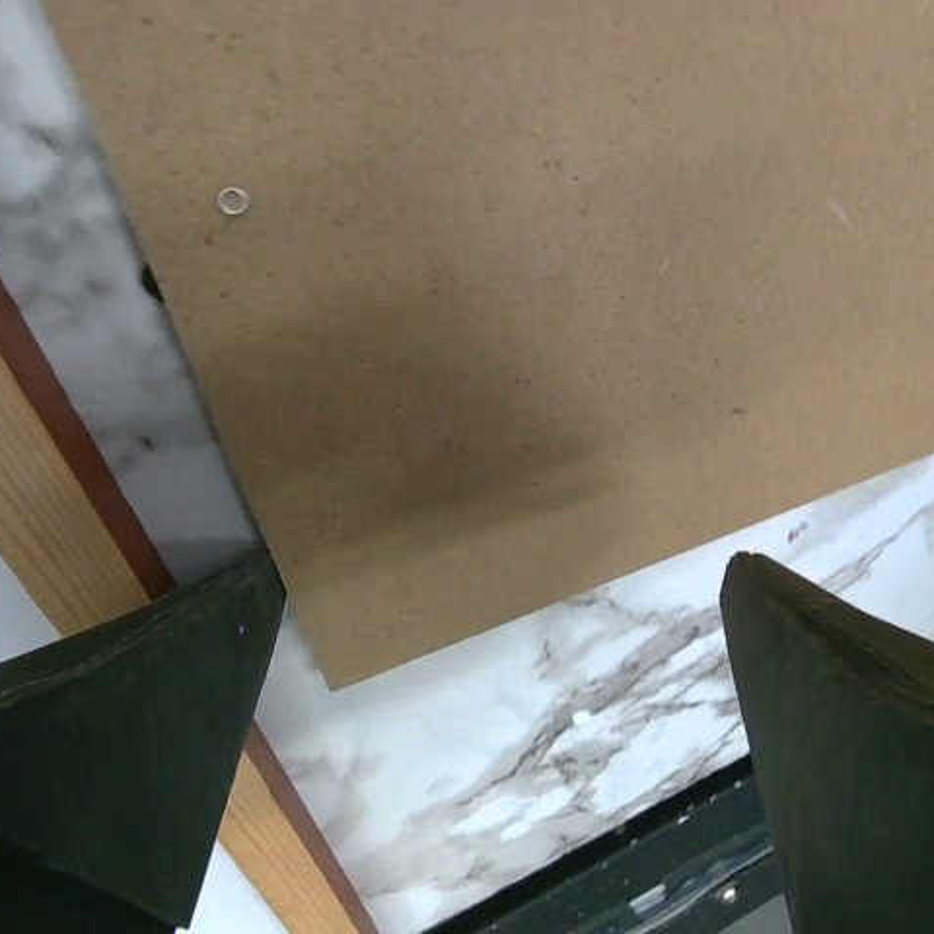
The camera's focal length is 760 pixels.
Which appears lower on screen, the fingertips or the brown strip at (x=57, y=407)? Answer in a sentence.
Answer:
The fingertips are lower in the picture.
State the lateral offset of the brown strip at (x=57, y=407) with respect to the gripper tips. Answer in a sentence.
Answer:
Compared with the fingertips, the brown strip at (x=57, y=407) sits off to the side by 0.069 m to the left.
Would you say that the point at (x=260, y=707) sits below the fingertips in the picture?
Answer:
Yes.
